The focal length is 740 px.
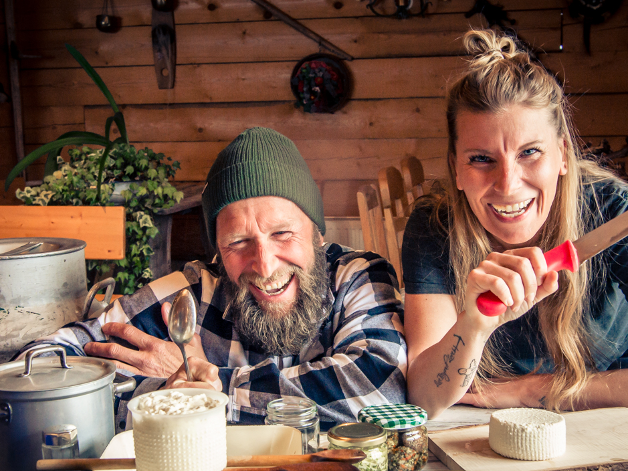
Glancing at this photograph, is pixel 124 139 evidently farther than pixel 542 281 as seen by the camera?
Yes

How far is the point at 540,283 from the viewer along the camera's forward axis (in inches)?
47.8

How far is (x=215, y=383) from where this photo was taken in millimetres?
1351

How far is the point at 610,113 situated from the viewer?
420cm

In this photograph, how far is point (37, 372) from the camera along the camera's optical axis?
1.07 metres

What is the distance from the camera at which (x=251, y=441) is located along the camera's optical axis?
1.09 meters

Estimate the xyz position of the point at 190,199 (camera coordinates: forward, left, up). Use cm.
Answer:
(387, 65, 19)

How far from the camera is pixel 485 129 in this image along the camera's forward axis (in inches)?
58.1

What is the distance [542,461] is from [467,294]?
30 centimetres

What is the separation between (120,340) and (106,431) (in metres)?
0.53

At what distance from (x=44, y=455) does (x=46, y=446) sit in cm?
2

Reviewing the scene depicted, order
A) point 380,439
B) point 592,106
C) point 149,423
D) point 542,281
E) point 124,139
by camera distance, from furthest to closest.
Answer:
point 592,106, point 124,139, point 542,281, point 380,439, point 149,423

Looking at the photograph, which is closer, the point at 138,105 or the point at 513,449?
the point at 513,449

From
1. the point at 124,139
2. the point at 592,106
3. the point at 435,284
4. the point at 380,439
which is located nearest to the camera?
the point at 380,439

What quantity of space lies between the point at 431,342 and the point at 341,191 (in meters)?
3.07

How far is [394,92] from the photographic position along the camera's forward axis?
172 inches

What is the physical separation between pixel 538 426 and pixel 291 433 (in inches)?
14.4

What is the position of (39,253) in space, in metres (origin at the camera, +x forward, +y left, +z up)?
(1.59, 0.59, -0.04)

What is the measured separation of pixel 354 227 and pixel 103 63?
1.90m

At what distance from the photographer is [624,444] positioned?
111 centimetres

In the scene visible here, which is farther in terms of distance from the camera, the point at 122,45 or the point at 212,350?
the point at 122,45

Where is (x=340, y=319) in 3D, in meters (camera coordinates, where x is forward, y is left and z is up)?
(1.57, -0.06, -0.18)

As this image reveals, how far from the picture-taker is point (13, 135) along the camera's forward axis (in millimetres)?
4822
